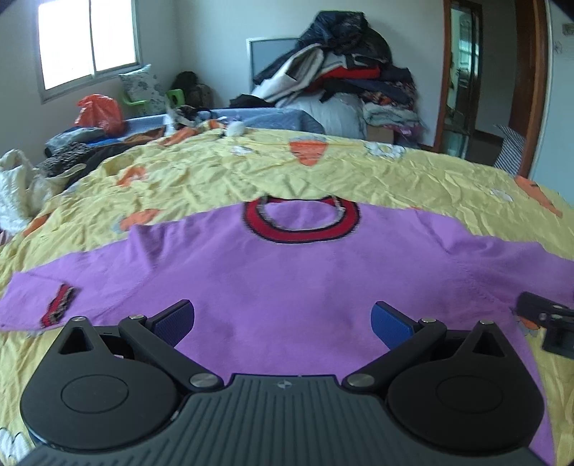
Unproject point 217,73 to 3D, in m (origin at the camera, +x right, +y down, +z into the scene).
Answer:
(-0.685, -1.747, 2.345)

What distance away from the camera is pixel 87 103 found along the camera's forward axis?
106.5 cm

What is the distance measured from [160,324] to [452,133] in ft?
13.320

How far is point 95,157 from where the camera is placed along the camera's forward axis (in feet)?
2.063

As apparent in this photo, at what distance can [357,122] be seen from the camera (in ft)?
5.599

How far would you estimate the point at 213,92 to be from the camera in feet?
8.170

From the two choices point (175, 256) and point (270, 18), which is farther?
point (270, 18)

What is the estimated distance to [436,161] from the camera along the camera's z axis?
1.714ft

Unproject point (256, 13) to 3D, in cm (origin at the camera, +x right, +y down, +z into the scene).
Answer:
(-24.4, -211.9, 181.6)

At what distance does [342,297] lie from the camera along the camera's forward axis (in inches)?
9.93

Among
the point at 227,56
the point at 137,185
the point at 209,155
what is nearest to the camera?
the point at 137,185

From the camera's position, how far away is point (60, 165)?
68.1 centimetres

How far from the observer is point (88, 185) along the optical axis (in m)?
0.495

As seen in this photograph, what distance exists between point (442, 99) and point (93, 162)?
2.407 meters

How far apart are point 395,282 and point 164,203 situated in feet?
1.251

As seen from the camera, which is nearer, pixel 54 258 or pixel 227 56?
pixel 54 258

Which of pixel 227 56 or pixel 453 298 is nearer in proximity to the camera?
pixel 453 298

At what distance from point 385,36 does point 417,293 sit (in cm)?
226.4

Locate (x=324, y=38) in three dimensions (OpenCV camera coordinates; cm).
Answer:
(28.1, -136.1, 140.6)

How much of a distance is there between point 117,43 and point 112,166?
7.169ft

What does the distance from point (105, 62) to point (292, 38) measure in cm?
168.0

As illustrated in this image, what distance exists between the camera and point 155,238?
1.127ft

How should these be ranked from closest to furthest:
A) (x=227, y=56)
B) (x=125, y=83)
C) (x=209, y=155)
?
(x=209, y=155) → (x=125, y=83) → (x=227, y=56)
